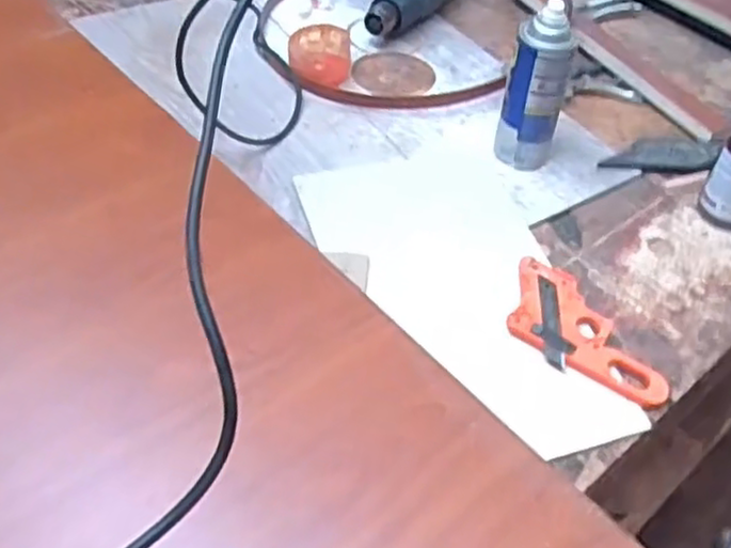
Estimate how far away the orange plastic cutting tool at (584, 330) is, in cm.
71.3
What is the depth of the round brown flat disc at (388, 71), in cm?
101.5
